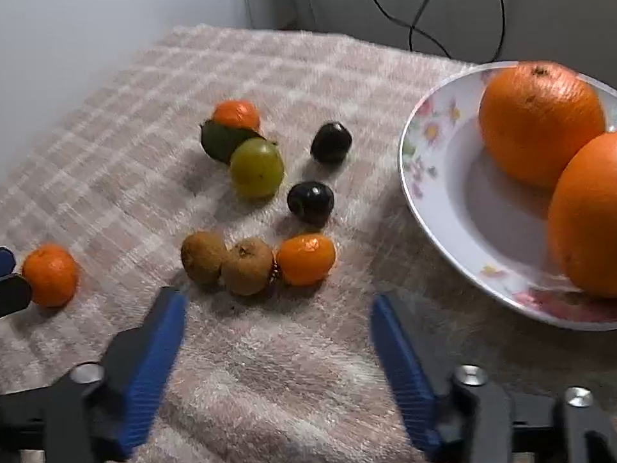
Toward the leaf: must the flowered plate at (438, 190) shift left or right in the frame?
Answer: left
Along the camera's axes, how far is it from the green fruit at (257, 167) to the flowered plate at (438, 190) in each of left/right, up/down and forward/back? (in centimetres) Count left and up and forward as positive.
Answer: (-9.2, -1.3, -4.2)
Which side is the small orange fruit at (306, 259) on compared to the flowered plate at (438, 190) in the image, right or left?
Answer: left
Looking at the frame, which way is the small orange fruit at (306, 259) from the leaf, up or down?
Answer: down
